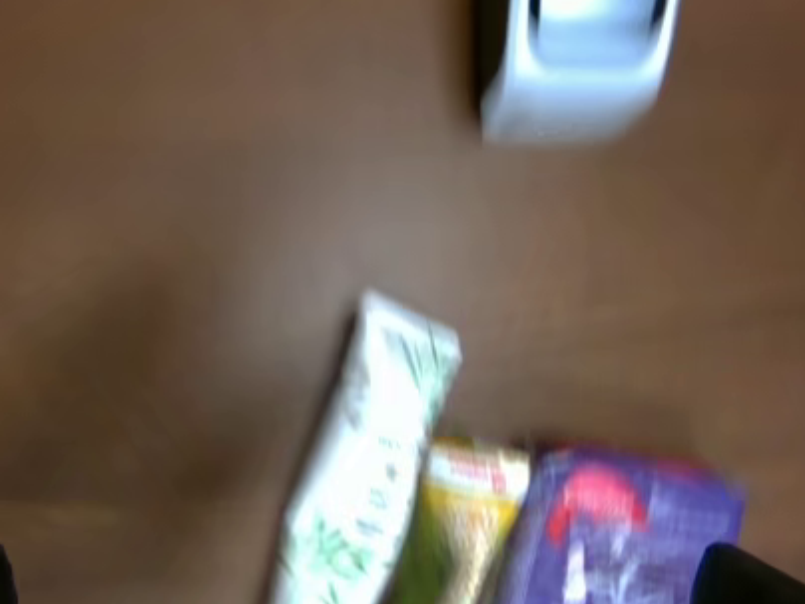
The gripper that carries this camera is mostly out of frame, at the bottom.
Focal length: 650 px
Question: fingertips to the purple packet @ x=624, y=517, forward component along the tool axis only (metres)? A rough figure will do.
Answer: 0.21 metres

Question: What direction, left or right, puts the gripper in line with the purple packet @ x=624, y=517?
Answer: Right

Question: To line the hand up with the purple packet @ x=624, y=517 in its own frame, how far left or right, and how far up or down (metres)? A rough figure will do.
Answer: 0.15 metres right, then 0.16 metres down

